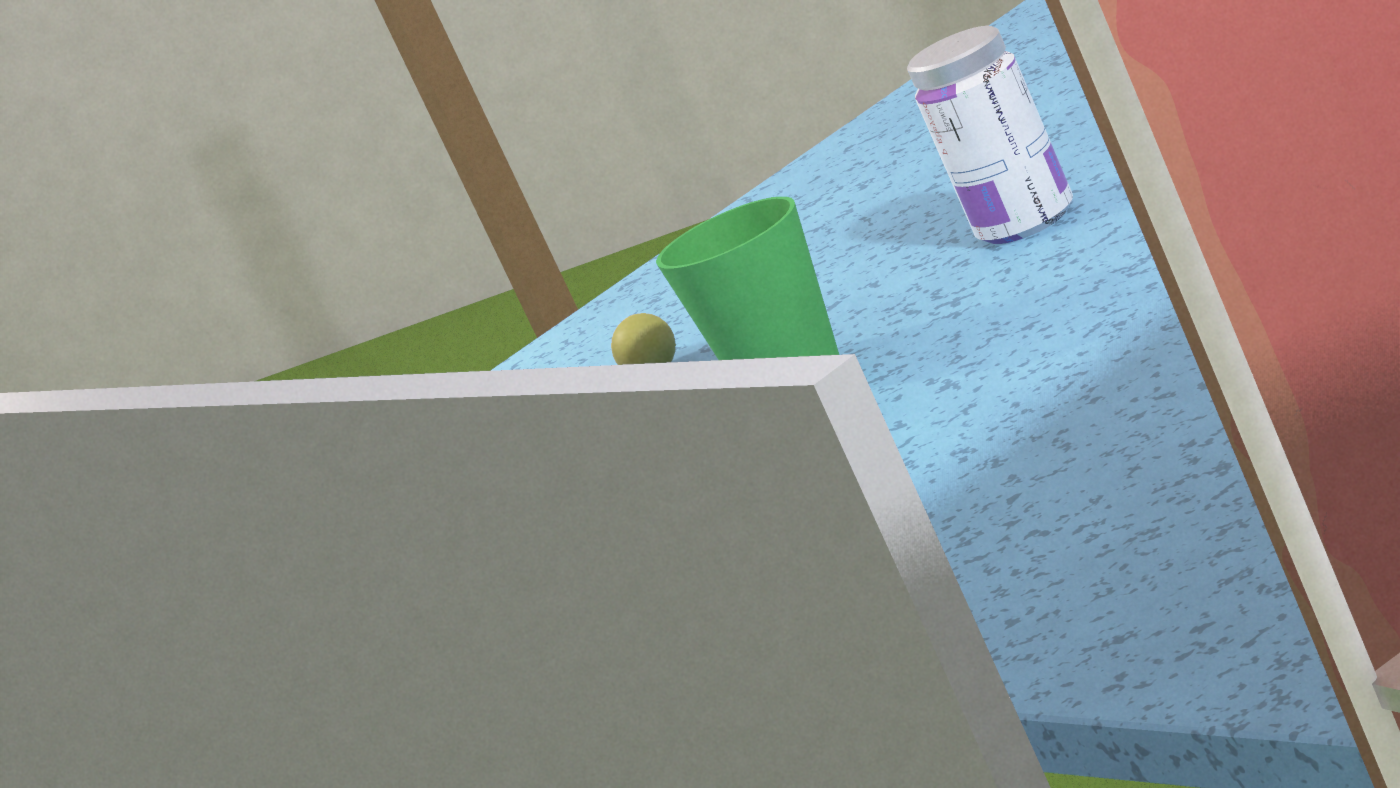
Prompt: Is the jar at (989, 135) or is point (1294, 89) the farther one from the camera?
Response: The jar at (989, 135)

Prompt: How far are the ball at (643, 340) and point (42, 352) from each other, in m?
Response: ~3.4 m

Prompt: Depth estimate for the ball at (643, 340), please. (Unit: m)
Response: ~2.1 m

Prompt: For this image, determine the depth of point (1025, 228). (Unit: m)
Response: ~2.0 m

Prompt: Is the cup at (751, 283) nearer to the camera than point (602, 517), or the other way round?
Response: Point (602, 517)

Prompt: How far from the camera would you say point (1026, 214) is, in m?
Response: ~2.0 m

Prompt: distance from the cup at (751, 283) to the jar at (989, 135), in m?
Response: ~0.2 m

